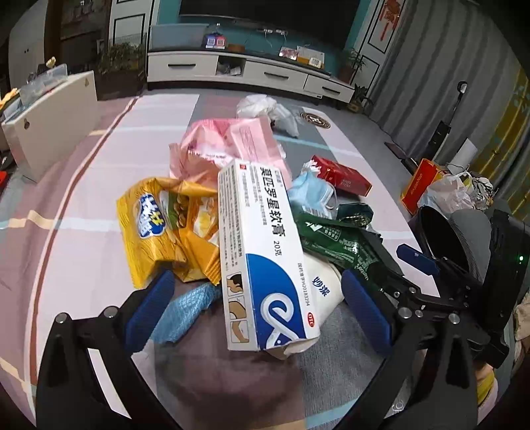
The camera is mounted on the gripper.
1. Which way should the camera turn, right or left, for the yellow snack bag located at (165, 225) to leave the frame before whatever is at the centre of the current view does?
Right.
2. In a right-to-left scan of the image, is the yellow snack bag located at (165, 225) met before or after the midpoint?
After.
